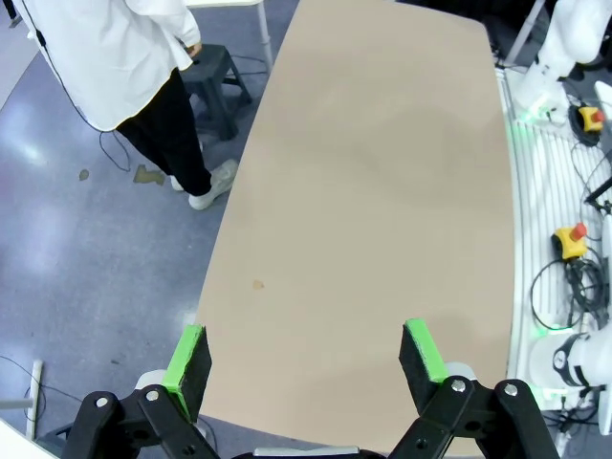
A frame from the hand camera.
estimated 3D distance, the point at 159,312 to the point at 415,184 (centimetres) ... 132
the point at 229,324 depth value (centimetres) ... 61
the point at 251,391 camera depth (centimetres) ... 57
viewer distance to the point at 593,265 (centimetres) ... 74
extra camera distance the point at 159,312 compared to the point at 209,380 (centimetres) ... 94
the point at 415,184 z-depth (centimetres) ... 69
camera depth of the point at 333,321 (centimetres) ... 60
